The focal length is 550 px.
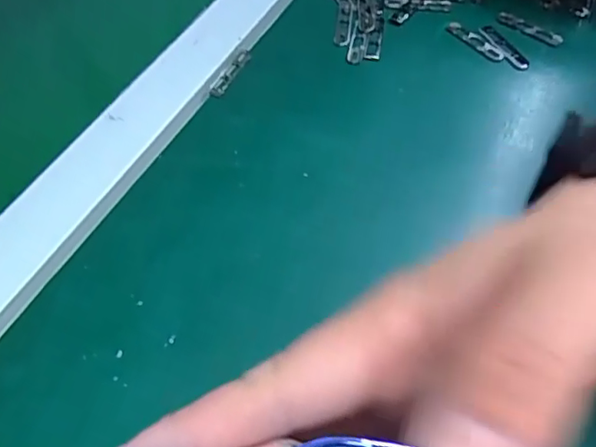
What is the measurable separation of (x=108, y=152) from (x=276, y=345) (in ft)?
0.47

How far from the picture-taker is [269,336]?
0.22 meters

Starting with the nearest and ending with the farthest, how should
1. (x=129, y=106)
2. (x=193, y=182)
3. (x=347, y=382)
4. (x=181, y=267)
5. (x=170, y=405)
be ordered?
1. (x=347, y=382)
2. (x=170, y=405)
3. (x=181, y=267)
4. (x=193, y=182)
5. (x=129, y=106)

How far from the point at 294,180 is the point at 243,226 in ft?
0.12

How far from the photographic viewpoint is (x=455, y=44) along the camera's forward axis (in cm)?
34.2

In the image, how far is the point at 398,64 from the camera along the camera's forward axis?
0.33 m

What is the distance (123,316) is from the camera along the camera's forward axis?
0.24 metres

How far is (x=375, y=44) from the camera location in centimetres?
34.4

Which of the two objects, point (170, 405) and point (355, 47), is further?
point (355, 47)

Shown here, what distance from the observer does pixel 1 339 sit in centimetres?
23.0

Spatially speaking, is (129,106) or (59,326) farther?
(129,106)

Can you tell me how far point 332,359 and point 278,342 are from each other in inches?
3.67

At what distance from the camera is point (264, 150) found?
29.2 cm

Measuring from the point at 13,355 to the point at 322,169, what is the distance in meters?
0.16

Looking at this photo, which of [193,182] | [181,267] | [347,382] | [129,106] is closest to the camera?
[347,382]

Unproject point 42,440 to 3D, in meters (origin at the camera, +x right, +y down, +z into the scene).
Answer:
(-0.096, 0.082, 0.208)

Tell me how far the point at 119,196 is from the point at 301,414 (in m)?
0.18

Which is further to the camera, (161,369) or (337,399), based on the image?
(161,369)

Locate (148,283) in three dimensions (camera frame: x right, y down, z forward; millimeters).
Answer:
(-67, 27, 246)

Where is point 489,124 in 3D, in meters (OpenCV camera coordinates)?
(0.104, -0.053, 0.299)

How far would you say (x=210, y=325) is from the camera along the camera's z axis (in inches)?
9.10

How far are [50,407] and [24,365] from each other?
22mm

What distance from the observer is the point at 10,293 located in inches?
9.56
